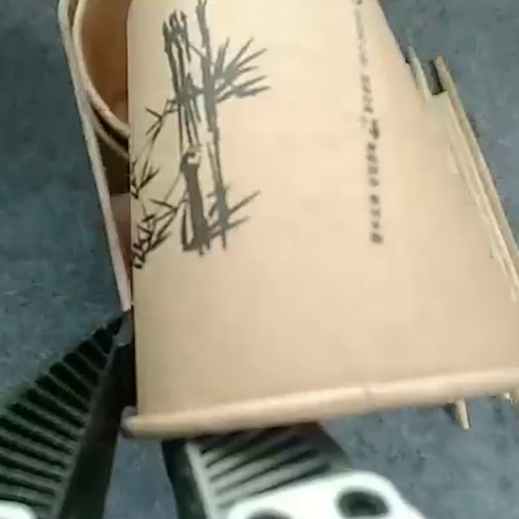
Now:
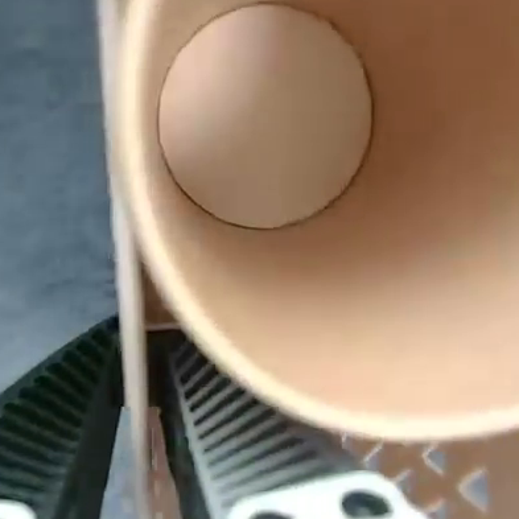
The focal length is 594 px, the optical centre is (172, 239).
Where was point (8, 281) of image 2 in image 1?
out of view
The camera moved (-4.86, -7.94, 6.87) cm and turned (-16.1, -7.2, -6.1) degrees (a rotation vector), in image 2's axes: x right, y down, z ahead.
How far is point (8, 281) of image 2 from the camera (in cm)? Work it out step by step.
In image 1: out of view, so can't triangulate
Depth by eye ≈ 26.7 cm
